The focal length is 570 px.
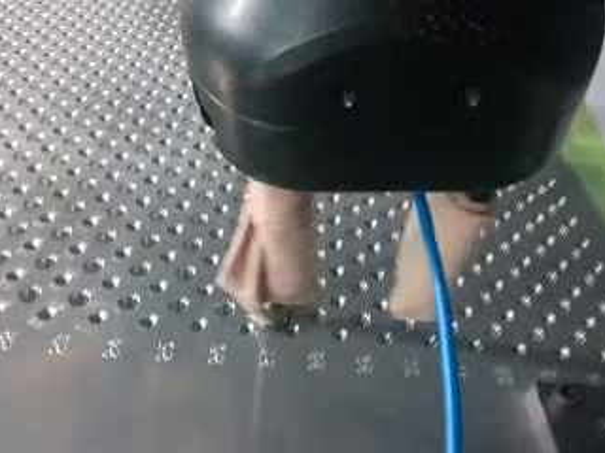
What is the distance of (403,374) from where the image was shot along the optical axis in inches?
9.19

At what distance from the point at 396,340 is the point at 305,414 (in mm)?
56

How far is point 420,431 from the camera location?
21.3 centimetres

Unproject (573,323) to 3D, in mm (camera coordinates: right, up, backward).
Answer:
(129, -46, -268)

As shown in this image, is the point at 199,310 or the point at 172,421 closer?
the point at 172,421

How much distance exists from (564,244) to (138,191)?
0.23 m

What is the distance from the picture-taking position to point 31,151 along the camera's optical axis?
32.9 cm

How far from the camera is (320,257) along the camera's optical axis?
286mm

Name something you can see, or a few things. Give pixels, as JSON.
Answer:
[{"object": "blue cable", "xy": [439, 312]}]

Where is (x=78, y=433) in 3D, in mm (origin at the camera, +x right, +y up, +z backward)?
(-77, -71, -199)

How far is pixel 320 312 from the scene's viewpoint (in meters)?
0.26

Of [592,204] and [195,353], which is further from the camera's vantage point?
[592,204]

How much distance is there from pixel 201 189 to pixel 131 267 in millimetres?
69

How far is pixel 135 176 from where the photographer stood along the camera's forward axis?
32.1 cm

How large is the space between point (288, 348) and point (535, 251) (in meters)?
0.16

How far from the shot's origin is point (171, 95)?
39.9cm

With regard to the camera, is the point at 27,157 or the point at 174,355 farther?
the point at 27,157

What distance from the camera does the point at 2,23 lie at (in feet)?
1.52
